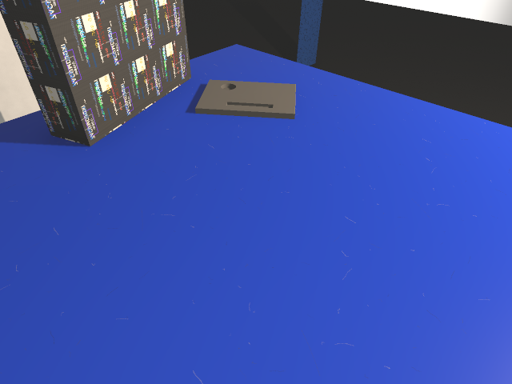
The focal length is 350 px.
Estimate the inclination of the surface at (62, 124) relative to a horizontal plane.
90 deg.
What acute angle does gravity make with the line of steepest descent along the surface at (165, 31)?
0 deg.
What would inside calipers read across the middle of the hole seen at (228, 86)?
2.2 cm.
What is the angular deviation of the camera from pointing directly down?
50 deg.
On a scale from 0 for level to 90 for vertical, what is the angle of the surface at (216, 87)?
0 deg.
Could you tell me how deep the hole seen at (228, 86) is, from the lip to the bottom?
0.6 cm.
